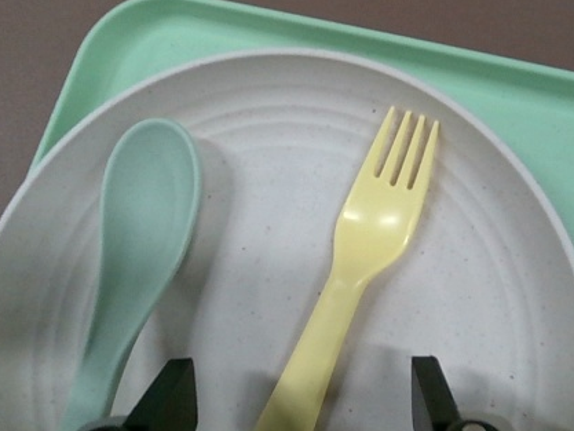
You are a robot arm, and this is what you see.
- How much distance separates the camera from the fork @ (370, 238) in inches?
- 6.7in
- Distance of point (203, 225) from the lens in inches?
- 7.6in
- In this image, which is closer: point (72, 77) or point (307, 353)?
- point (307, 353)
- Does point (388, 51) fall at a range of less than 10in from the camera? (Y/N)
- Y
